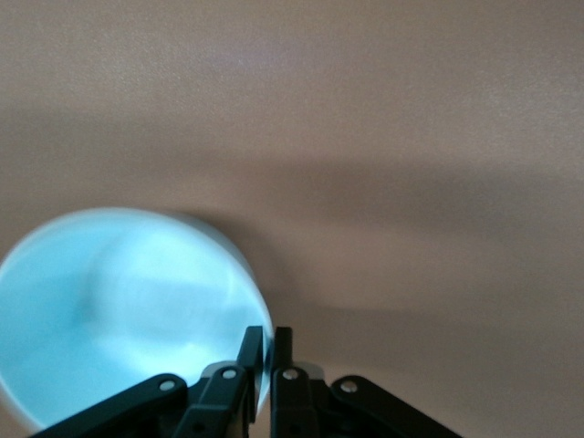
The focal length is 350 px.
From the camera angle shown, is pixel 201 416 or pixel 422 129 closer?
pixel 201 416

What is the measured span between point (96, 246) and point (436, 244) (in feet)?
0.55

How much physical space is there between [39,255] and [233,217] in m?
0.08

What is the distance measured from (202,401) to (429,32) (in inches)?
6.61

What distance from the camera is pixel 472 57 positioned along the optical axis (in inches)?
6.09

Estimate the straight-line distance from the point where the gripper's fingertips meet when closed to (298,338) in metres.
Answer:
0.03

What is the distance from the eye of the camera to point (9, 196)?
17.7cm

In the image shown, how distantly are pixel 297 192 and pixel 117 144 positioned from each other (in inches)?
3.51

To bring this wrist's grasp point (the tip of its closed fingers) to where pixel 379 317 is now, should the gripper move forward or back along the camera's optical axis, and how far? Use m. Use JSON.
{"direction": "forward", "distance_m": 0.022}

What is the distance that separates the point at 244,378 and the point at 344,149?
107mm

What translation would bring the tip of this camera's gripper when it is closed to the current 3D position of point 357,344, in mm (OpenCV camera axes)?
(45, 7, 27)

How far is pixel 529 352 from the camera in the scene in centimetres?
18.8

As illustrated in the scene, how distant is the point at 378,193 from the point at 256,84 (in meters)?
0.08

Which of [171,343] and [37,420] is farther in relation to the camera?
[171,343]

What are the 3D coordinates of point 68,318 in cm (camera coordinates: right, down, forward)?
(-11.0, 4.8, 17.0)

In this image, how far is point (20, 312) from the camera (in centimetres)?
14.7

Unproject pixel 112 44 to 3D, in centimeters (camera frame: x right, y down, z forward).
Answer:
(-8.2, -8.0, 15.8)

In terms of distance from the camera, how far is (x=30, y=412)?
5.54 inches

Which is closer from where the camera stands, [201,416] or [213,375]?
[201,416]

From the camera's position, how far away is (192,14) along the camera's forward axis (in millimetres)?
154

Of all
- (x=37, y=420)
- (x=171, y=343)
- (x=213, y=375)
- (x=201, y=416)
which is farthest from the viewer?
(x=171, y=343)

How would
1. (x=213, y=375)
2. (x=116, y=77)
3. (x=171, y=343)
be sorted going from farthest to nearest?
(x=171, y=343), (x=116, y=77), (x=213, y=375)

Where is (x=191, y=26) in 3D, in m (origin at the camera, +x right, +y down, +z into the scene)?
(-0.046, -0.086, 0.155)

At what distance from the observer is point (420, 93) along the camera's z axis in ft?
0.52

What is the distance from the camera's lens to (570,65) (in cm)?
15.4

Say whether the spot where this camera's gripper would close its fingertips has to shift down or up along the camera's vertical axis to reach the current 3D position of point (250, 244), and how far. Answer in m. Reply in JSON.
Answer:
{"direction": "up", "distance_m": 0.048}

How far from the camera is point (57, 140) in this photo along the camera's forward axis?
0.555 ft
